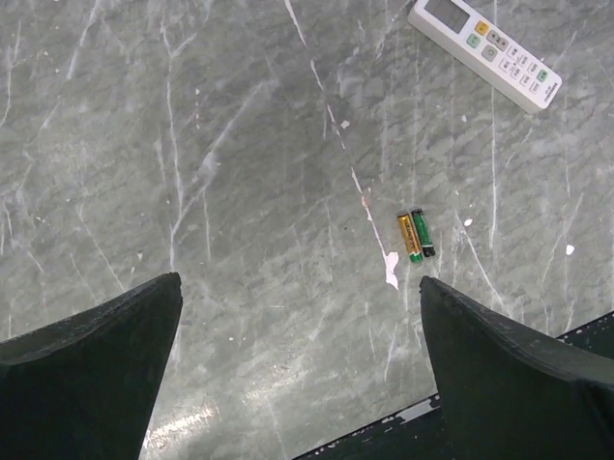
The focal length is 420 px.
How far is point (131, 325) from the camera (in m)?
0.11
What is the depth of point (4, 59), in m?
0.33
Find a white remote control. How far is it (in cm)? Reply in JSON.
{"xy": [446, 19], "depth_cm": 35.9}
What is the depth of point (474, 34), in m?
0.36
